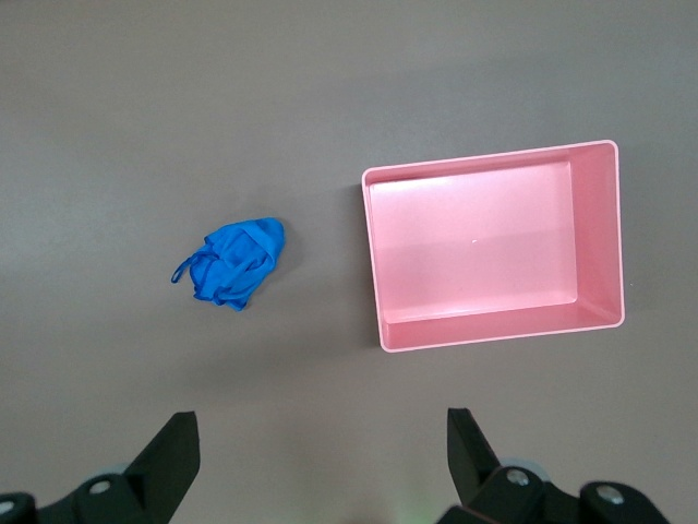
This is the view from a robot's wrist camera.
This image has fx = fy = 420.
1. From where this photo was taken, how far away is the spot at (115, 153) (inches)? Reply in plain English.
25.2 inches or so.
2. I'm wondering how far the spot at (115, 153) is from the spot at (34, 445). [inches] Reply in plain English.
The distance is about 20.4 inches.
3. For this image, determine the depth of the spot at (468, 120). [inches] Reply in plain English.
The camera is 24.4 inches from the spot at (468, 120).
